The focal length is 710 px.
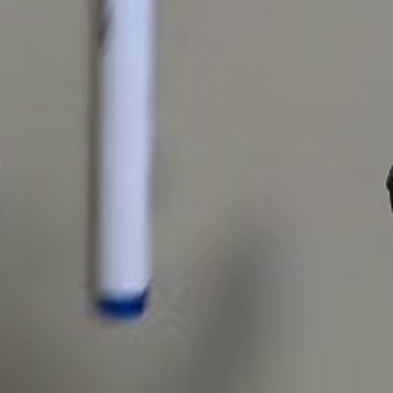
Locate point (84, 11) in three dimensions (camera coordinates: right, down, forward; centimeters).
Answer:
(-3.1, -5.1, 18.9)

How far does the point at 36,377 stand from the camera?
0.741ft

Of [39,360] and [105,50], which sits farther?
[39,360]

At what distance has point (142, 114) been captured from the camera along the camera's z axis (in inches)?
7.37

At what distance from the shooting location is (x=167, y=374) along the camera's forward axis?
0.713ft

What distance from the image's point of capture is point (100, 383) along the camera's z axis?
222mm

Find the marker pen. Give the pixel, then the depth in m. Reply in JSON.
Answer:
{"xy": [128, 61], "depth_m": 0.180}

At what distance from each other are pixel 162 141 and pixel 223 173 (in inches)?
0.75

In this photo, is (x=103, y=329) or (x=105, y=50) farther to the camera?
(x=103, y=329)

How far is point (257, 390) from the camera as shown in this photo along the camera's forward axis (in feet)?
0.70

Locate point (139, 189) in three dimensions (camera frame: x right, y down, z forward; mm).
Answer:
(-16, -2, 195)

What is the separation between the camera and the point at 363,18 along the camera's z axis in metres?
0.18

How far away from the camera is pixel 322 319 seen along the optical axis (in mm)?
204

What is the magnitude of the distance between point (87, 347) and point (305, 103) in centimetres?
10.0

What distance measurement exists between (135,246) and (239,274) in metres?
0.03

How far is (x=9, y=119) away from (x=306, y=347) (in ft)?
0.36

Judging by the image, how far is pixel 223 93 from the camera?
190 millimetres
